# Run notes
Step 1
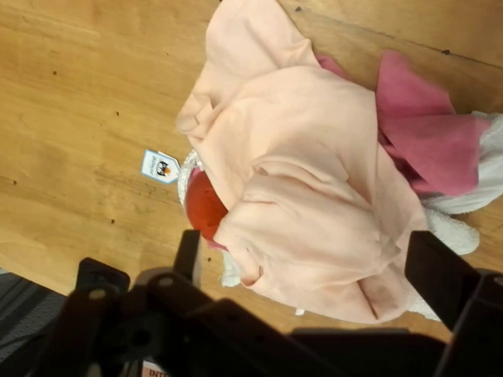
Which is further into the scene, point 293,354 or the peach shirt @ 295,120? the peach shirt @ 295,120
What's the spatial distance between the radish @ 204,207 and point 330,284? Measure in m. about 0.146 meters
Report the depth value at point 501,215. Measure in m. about 0.399 meters
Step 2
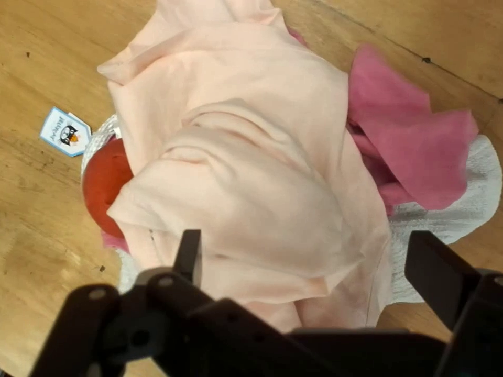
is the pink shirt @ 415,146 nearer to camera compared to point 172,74 yes
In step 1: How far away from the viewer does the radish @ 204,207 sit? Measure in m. about 0.392 meters
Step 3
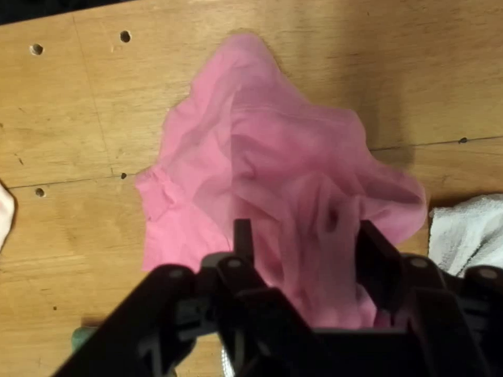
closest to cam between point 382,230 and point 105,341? point 105,341
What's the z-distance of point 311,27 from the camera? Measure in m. about 0.300 meters
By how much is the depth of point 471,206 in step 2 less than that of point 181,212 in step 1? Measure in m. 0.181 meters
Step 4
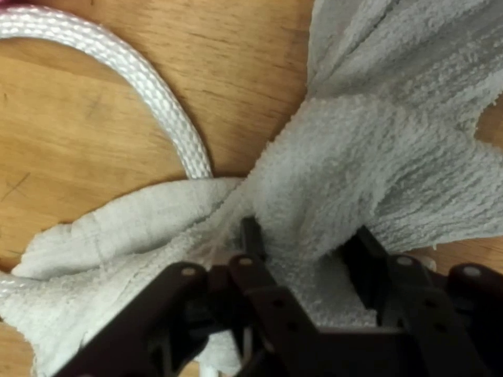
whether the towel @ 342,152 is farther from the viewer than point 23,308 no
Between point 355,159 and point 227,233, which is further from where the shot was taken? point 227,233
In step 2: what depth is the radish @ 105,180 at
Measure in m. about 0.284 meters
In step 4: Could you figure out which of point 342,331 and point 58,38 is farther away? point 58,38
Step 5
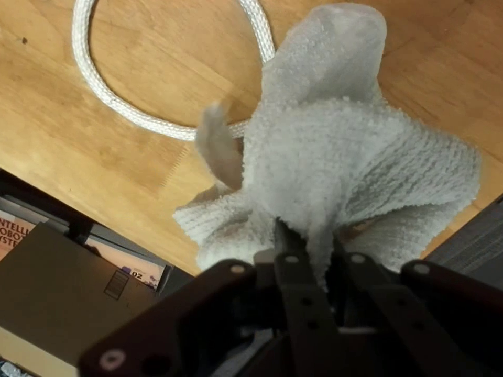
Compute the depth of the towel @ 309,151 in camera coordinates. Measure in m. about 0.149 meters
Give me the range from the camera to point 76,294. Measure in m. about 0.811 meters
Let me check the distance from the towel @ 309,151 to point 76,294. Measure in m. about 0.812 meters
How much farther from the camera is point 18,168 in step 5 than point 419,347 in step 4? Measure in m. 0.338 meters
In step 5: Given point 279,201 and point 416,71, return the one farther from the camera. point 416,71
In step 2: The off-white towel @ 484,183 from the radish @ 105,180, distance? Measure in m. about 0.285 meters
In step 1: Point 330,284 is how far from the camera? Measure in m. about 0.325 meters
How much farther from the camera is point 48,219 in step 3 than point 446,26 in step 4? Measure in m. 0.226 meters
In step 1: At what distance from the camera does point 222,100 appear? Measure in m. about 0.409 meters
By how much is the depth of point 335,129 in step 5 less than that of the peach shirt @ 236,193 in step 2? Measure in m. 0.057 meters
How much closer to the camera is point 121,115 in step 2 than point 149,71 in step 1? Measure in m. 0.156 meters
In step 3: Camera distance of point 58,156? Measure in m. about 0.353 meters
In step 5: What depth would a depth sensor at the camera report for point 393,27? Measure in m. about 0.317 meters
